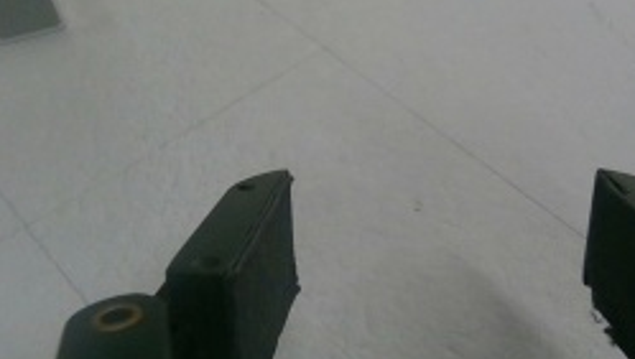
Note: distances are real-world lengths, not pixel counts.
If I drew a straight line from pixel (289, 347) to pixel (218, 156), how long would it be? A rough figure will do. Answer: 54 millimetres
Please tell me the depth of pixel (149, 212) as seen from the camera. A rough figure will do. Answer: 137 millimetres
Give me the range from the camera to pixel (90, 225). A rough figure will do. Answer: 135 millimetres
Which is nearest the camera out of pixel (218, 156) and pixel (289, 347)? Answer: pixel (289, 347)
In this picture, how far from the camera is pixel (544, 85)? A rough figure will do. Answer: 161 millimetres
what is distance of pixel (465, 118) to the camera
A rough figure will do. Answer: 154 millimetres
